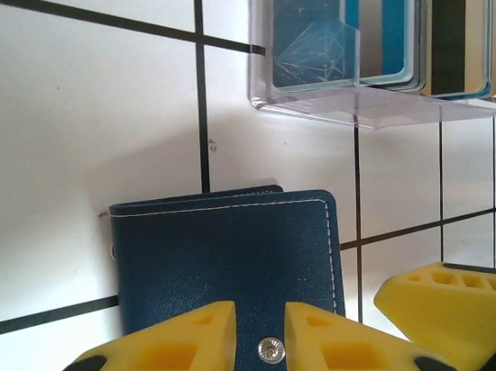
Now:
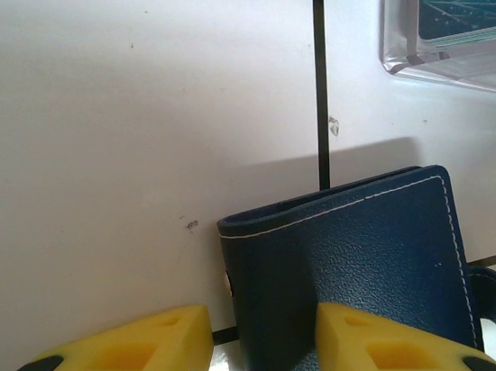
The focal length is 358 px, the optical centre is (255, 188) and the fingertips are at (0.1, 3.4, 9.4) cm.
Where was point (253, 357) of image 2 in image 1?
[128, 322]
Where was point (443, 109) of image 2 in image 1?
[299, 135]
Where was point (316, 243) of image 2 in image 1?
[197, 233]
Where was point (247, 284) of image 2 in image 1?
[129, 255]
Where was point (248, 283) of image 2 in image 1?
[132, 255]
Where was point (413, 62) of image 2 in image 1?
[270, 102]
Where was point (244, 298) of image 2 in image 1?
[128, 267]
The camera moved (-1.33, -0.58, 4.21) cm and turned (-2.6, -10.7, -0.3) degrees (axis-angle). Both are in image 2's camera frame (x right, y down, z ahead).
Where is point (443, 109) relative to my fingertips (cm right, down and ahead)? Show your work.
Match in image 1: (299, 135)
Lens distortion: small
Corrected for the turn = (299, 135) rotated by (2.6, 10.7, 0.3) degrees = (370, 116)
Disparity in x = 370 - 443 = -73 px
Pixels from centre = 370 - 255 = 115 px
Depth = (focal length * move right - pixels from centre * move ahead) / disparity = (358 * (-1.33) - 115 * 4.21) / (-73) = (-476.14 - 484.15) / (-73) = -960.29 / (-73) = 13.2 cm
Right of the camera = (x - centre x) * depth / focal length = (443 - 255) * 13.2 / 358 = 6.9 cm
Down from the camera = (y - centre y) * depth / focal length = (109 - 188) * 13.2 / 358 = -2.9 cm
From the fingertips = (right, down, depth) - fingertips = (6.9, -2.9, 13.2) - (0.1, 3.4, 9.4) = (6.8, -6.3, 3.8) cm
Between the fingers? no
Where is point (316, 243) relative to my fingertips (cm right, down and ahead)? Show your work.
Match in image 1: (197, 233)
Lens distortion: small
Corrected for the turn = (197, 233) rotated by (2.6, 10.7, 0.3) degrees = (264, 216)
Disparity in x = 264 - 316 = -52 px
Pixels from centre = 264 - 255 = 9 px
Depth = (focal length * move right - pixels from centre * move ahead) / disparity = (358 * (-1.33) - 9 * 4.21) / (-52) = (-476.14 - 37.89) / (-52) = -514.03 / (-52) = 9.9 cm
Right of the camera = (x - centre x) * depth / focal length = (316 - 255) * 9.9 / 358 = 1.7 cm
Down from the camera = (y - centre y) * depth / focal length = (243 - 188) * 9.9 / 358 = 1.5 cm
From the fingertips = (right, down, depth) - fingertips = (1.7, 1.5, 9.9) - (0.1, 3.4, 9.4) = (1.6, -1.9, 0.5) cm
Between the fingers? maybe
